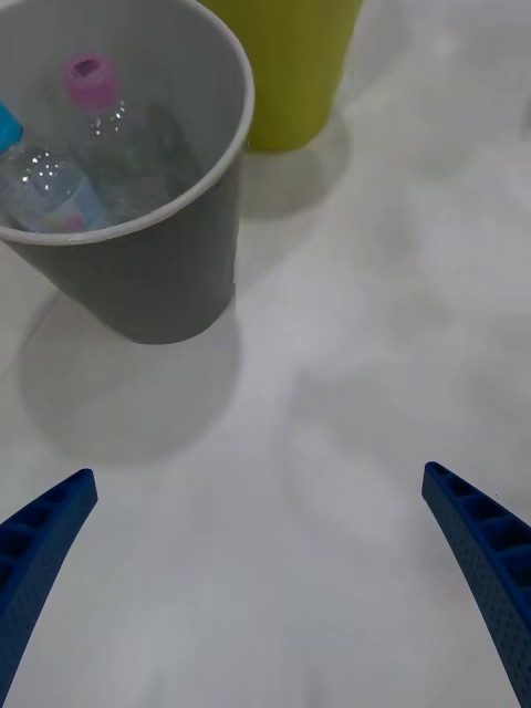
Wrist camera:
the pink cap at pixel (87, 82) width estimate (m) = 0.03
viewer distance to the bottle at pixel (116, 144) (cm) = 32
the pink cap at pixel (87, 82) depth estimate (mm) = 284
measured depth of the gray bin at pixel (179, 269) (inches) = 11
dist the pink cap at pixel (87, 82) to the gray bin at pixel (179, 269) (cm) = 14
